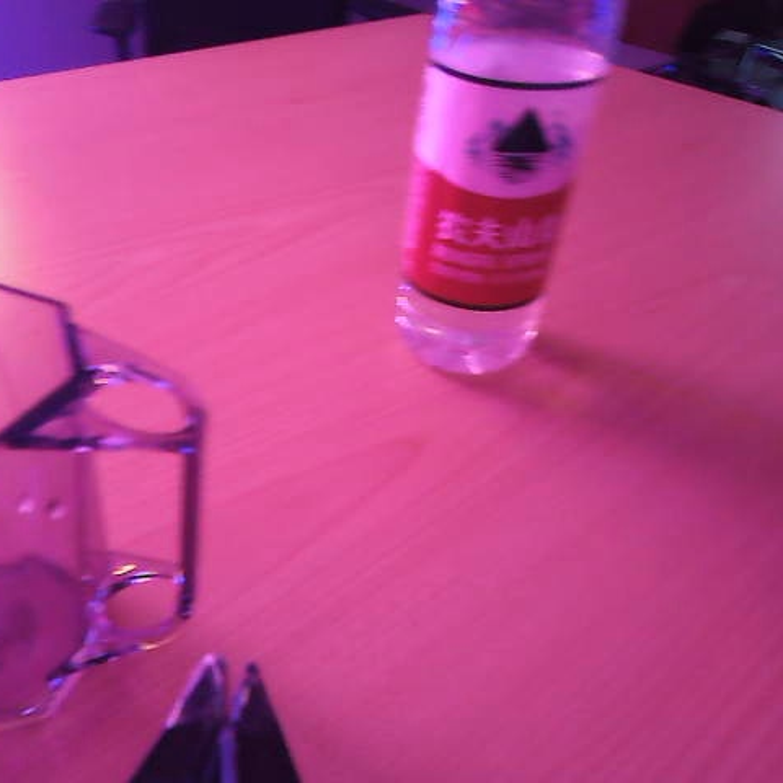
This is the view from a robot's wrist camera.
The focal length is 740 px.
- Determine if the end effector, advanced 500 mm along its pointing direction, would still be short of the bottle at 516,69.
- no
- sideways offset the bottle at 516,69 vs gripper
- 79 mm to the right
- Would you say the end effector should go up or down, in its camera view, to point directly at the bottle at 516,69?
- up
